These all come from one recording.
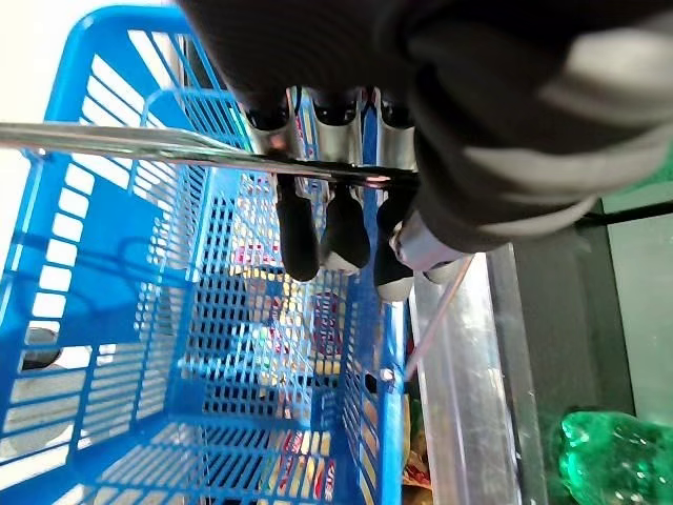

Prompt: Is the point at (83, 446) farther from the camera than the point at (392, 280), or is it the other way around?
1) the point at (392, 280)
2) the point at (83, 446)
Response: 2

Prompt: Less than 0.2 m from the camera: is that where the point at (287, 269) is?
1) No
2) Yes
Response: 2

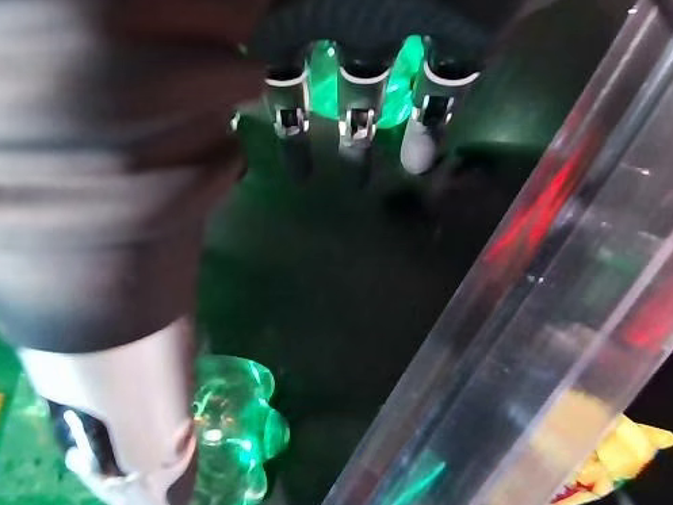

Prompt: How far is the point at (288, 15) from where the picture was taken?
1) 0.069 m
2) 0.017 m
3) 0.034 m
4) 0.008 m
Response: 1

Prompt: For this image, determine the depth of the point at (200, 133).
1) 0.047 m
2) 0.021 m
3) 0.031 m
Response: 1

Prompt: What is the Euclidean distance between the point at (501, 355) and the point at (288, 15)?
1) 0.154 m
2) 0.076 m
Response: 2

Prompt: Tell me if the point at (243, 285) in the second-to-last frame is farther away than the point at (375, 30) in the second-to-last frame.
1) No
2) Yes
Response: 2

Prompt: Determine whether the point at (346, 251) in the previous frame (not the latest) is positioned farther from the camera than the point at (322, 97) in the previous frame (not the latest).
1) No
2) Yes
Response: 2

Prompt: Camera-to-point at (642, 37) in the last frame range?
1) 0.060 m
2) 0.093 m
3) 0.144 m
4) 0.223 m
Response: 2

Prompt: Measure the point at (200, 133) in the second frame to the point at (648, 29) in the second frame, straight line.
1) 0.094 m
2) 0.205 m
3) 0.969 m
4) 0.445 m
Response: 1

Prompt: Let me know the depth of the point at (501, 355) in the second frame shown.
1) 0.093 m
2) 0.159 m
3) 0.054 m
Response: 1

